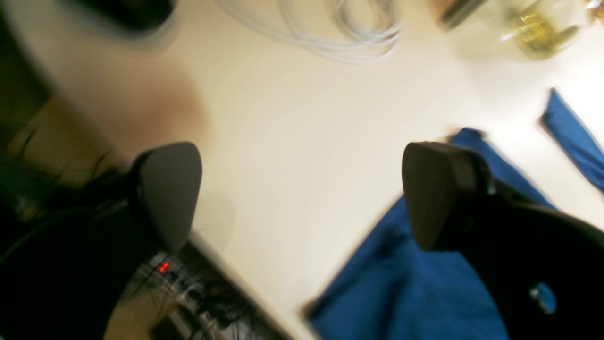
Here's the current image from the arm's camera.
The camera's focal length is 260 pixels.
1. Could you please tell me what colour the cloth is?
Dark blue
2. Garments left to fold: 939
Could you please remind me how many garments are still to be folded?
939 garments
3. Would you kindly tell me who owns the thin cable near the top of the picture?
I'm sorry, but the photo can't show who owns the cable.
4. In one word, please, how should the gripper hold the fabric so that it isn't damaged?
Gently
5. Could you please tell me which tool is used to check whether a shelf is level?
A spirit level
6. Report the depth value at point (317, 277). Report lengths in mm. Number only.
228
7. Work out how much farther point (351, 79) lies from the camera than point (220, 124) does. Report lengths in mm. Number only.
66
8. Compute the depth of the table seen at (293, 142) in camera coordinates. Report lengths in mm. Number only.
265
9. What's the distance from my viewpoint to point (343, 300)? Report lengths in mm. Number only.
225
